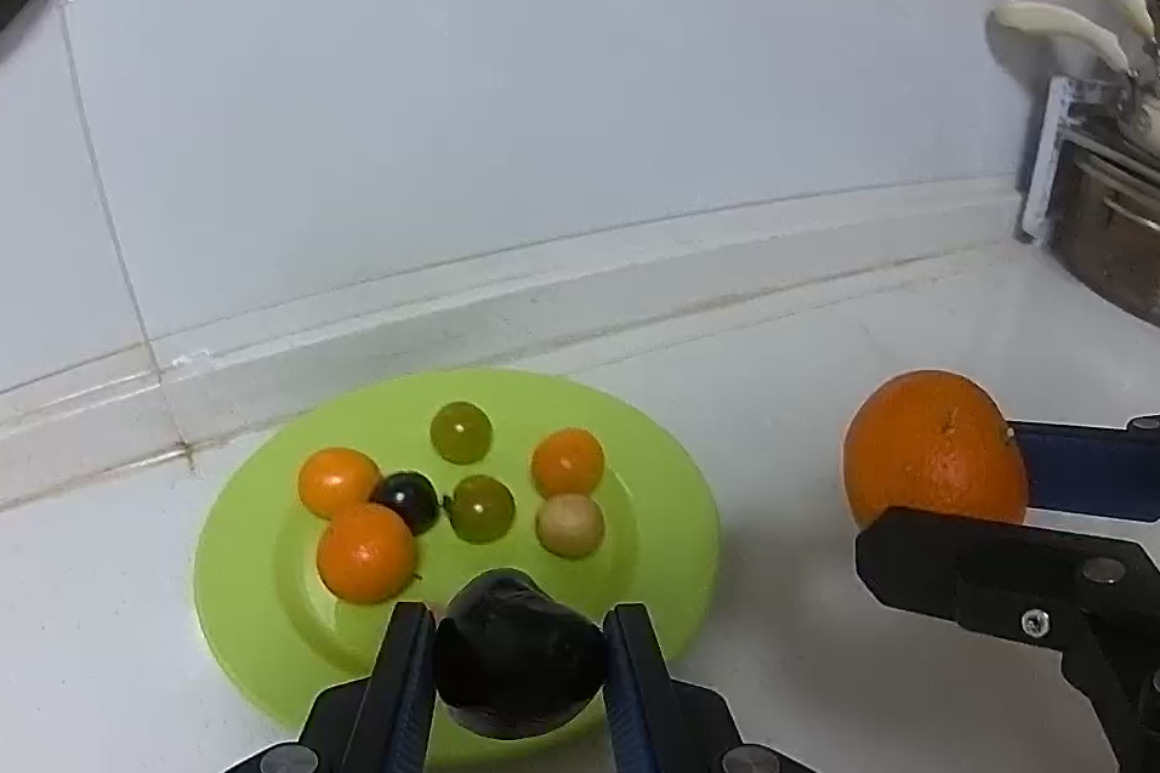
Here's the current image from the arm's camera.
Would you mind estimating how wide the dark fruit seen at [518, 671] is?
Something like 2.6 cm.
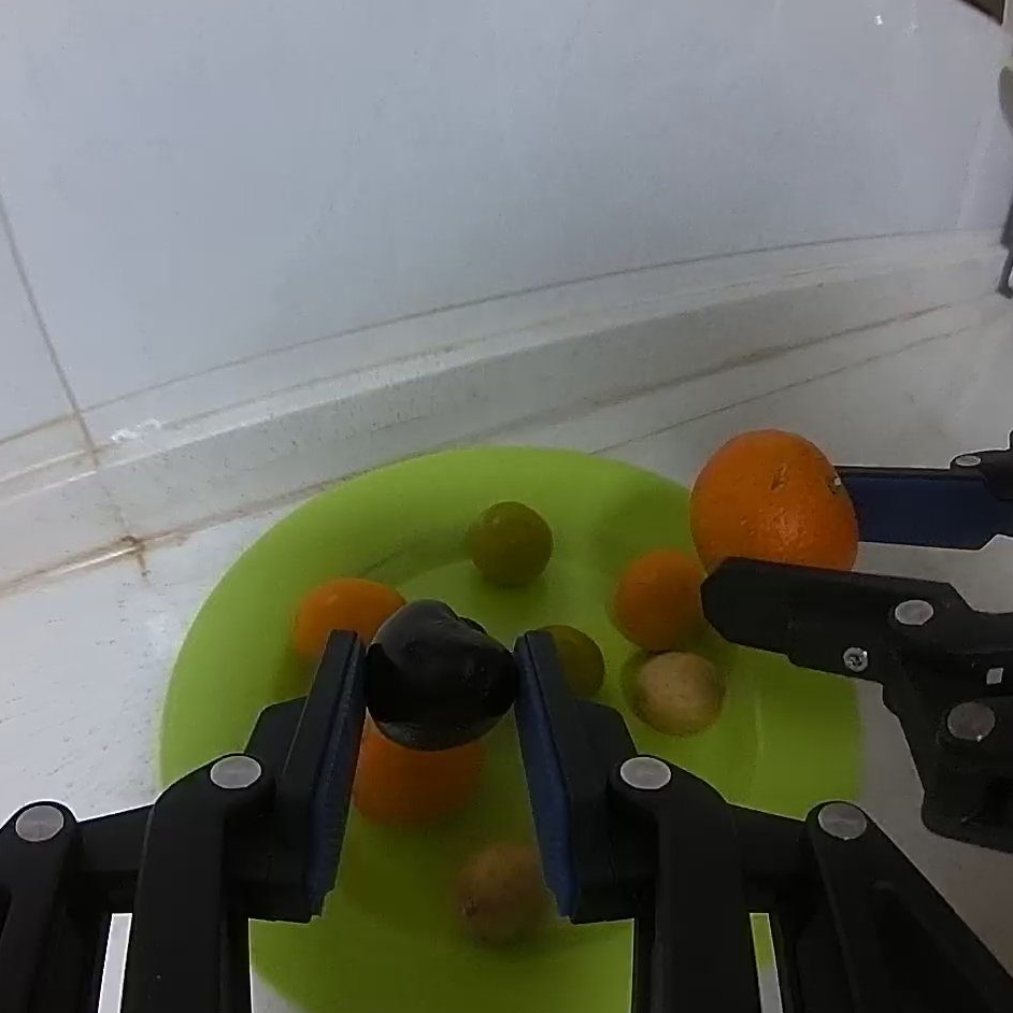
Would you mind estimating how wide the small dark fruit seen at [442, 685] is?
Something like 2.6 cm.
